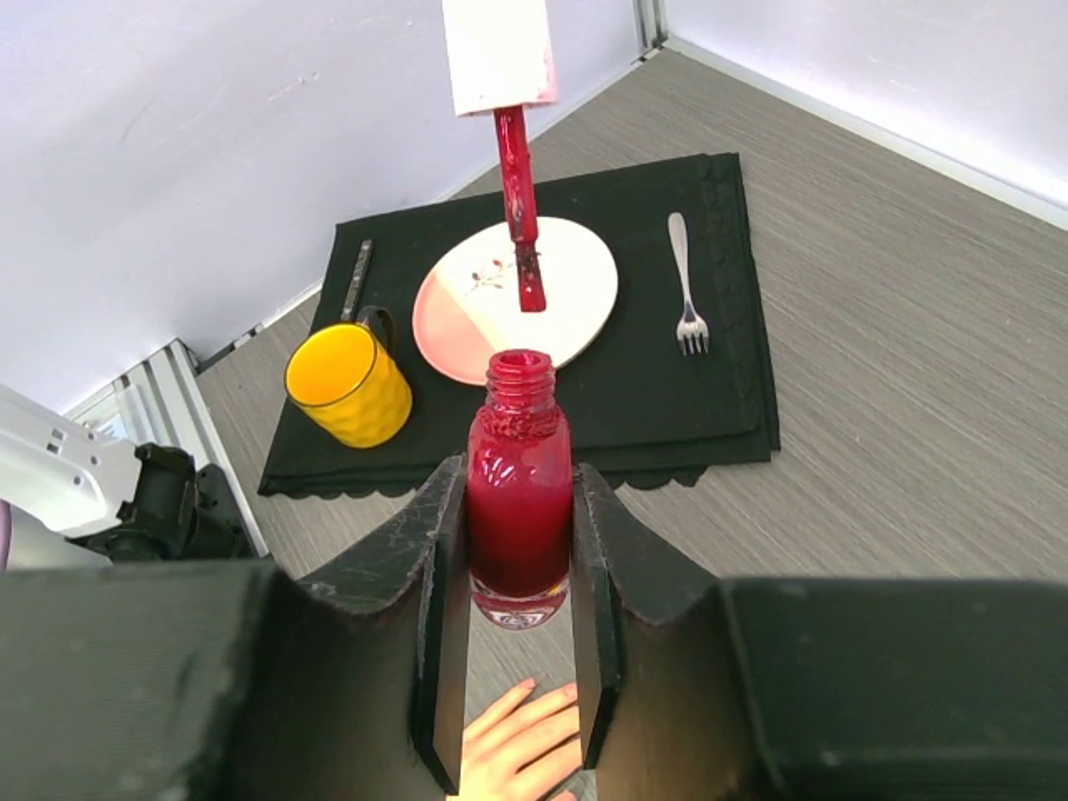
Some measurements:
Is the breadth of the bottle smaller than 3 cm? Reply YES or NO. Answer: YES.
